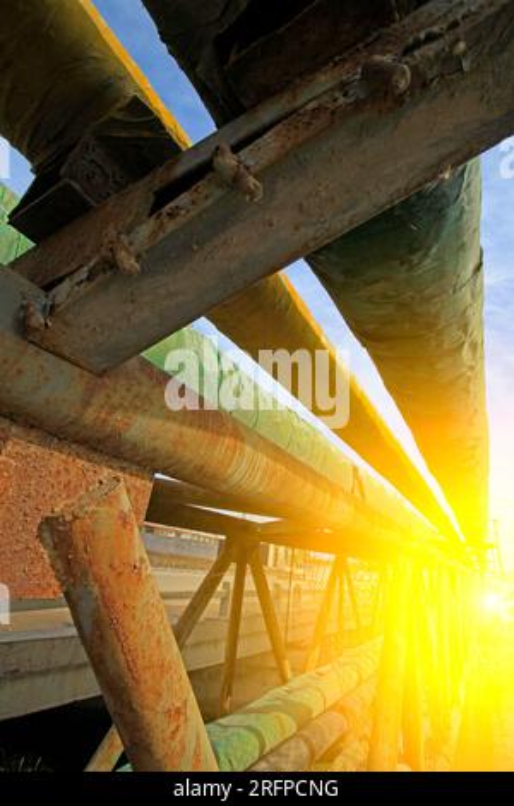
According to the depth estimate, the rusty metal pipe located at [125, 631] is four feet from the camera.
